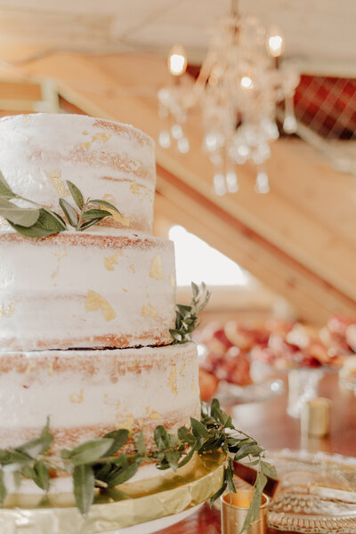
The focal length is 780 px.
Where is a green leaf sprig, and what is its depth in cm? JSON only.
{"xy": [190, 314], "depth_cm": 90.6}
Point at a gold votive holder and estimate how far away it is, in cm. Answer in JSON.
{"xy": [240, 512], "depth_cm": 82.4}
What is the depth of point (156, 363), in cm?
81.0
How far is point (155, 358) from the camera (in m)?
0.809
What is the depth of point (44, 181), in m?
0.820
